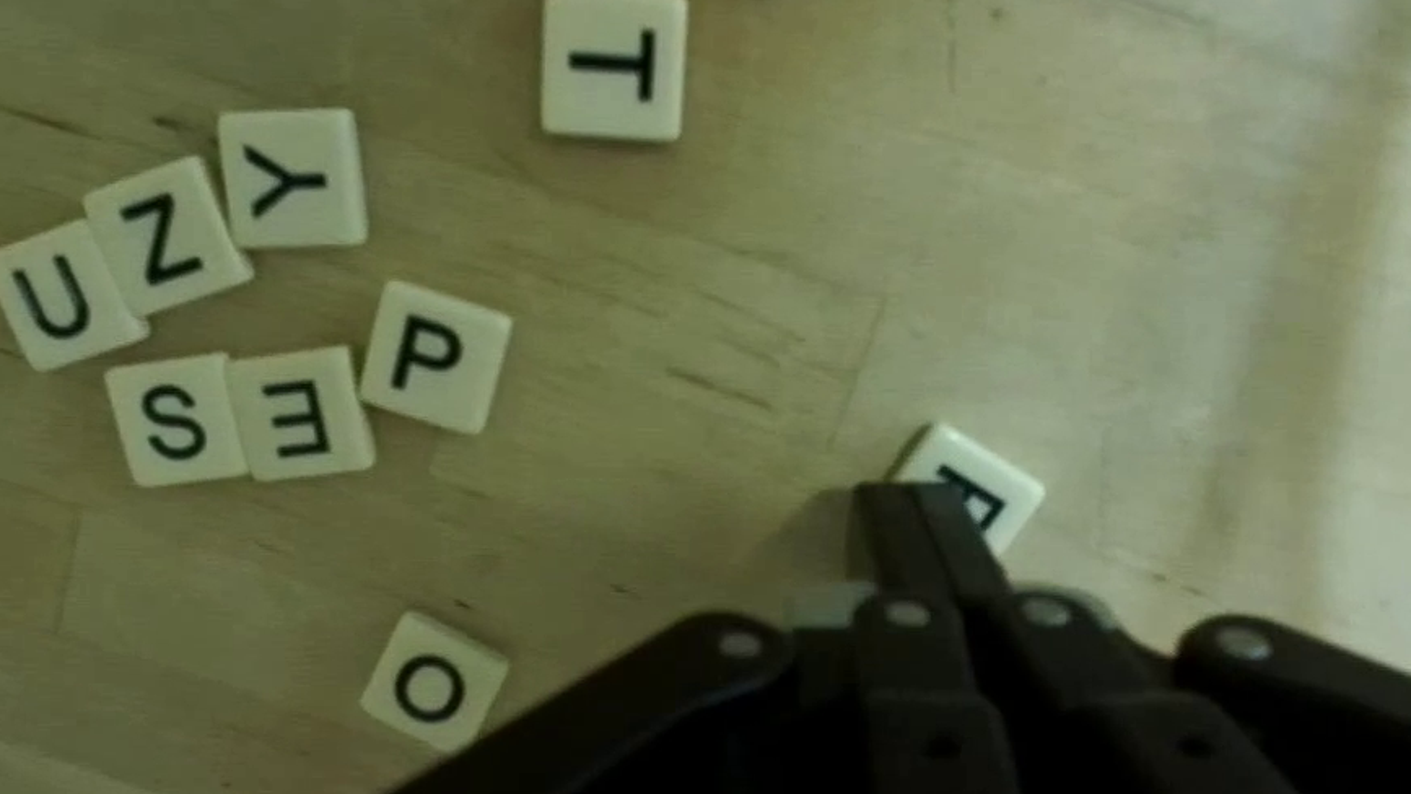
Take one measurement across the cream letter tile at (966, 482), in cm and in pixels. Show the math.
True span ≈ 2.1 cm
Edges: (911, 443), (1026, 525)
Span in the image = √((1026 − 911)² + (525 − 443)²) = 141 px
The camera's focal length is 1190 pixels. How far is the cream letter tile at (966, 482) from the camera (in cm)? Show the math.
Distance from the camera = focal length × true span ÷ span in the image = 1190 × 2.1 ÷ 141 = 17.7 cm
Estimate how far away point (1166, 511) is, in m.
0.172
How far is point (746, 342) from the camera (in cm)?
17.1
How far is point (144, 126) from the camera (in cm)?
17.0
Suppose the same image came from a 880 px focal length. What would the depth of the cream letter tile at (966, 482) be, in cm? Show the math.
Distance from the camera = focal length × true span ÷ span in the image = 880 × 2.1 ÷ 141 = 13.1 cm
